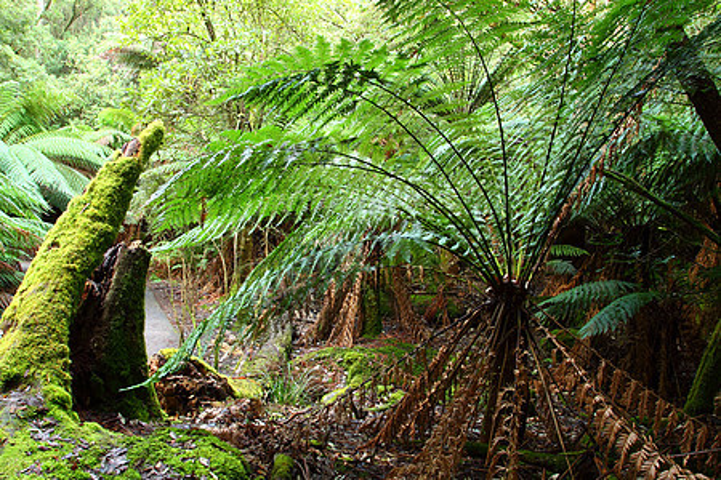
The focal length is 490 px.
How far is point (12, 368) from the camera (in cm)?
226.8
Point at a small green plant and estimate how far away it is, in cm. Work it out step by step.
Location: (287, 386)
Edge pixels: (263, 383), (308, 388)
Apparent size = √((308 - 263)² + (388 - 383)²) = 45 px
Actual size ≈ 32.0 cm
Distance = focal length × actual size / apparent size = 490 × 32.0 / 45 = 348.4 cm
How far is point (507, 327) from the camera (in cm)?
198.1
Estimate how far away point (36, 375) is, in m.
2.278
